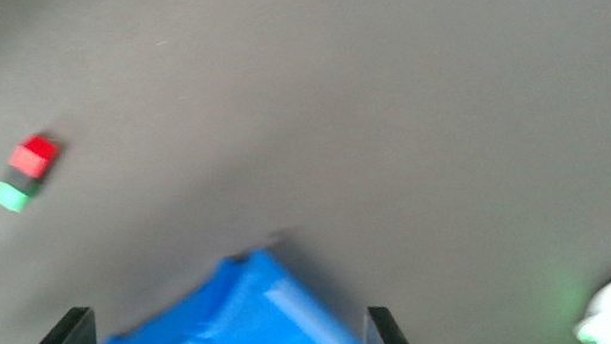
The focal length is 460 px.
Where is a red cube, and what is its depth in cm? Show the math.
Position in the image: (32, 157)
Edge pixels: (23, 173), (44, 138)
Apparent span = √((44 − 23)² + (173 − 138)²) = 41 px
Actual span ≈ 5.2 cm
Depth = focal length × actual span ÷ apparent span = 460 × 5.2 ÷ 41 = 58.3 cm
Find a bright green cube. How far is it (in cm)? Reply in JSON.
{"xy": [12, 198], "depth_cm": 62.0}
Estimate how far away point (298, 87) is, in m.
0.547
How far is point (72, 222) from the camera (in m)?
0.668
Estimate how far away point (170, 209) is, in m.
0.642
